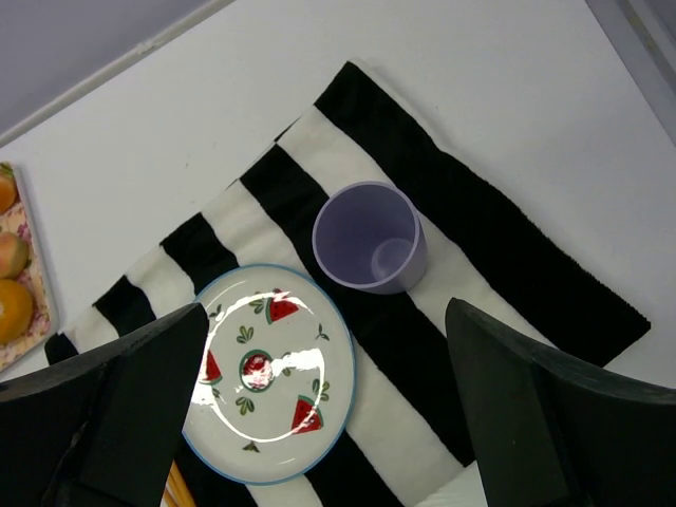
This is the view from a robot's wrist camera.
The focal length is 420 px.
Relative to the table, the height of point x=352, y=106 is 0.017 metres.
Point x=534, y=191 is 0.000 metres above the table.
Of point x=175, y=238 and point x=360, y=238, point x=360, y=238 is higher.
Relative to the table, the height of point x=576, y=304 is 0.000 metres.
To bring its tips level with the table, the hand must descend 0.235 metres.
